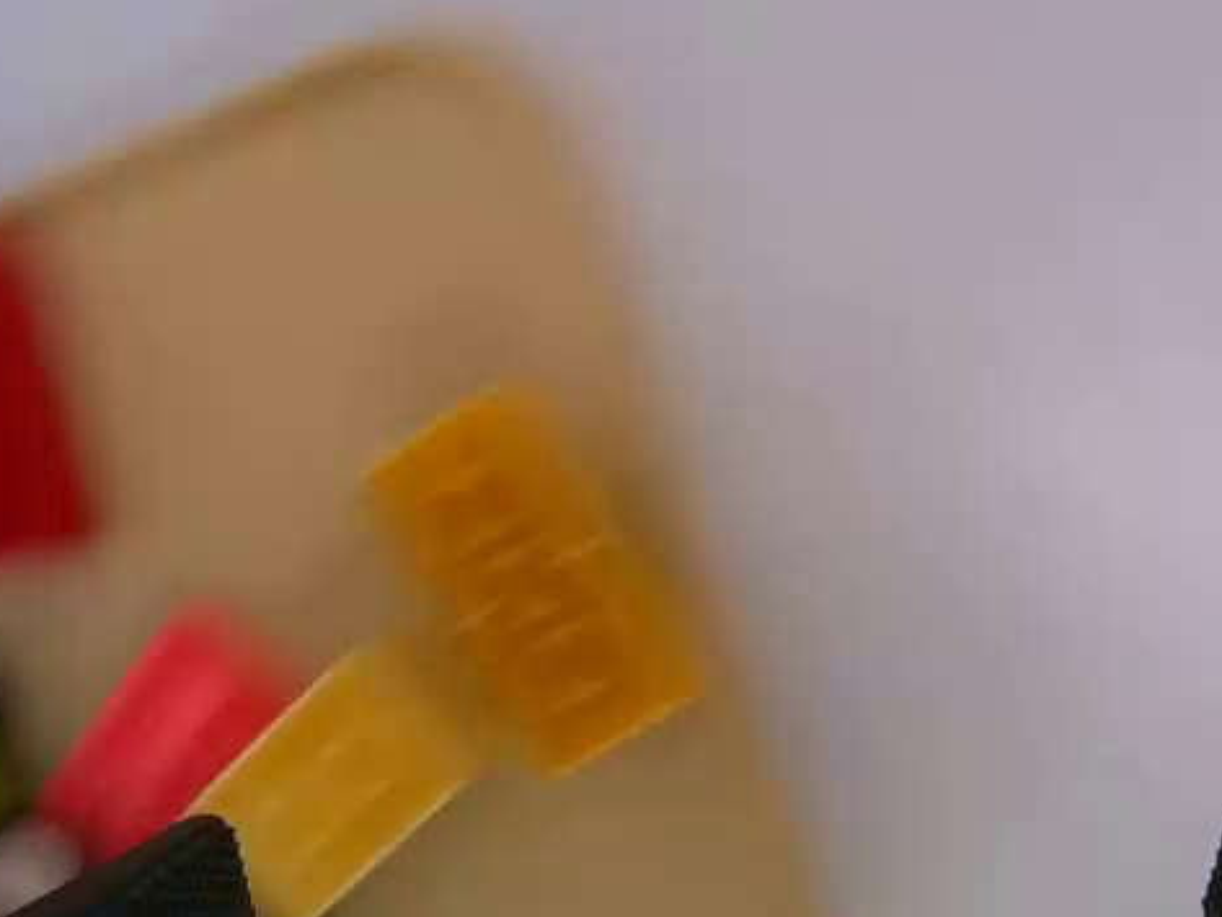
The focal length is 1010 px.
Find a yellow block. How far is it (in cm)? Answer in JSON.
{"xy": [489, 515], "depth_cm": 17.4}
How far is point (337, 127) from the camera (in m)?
0.195
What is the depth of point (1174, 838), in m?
0.184
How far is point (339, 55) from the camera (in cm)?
19.1
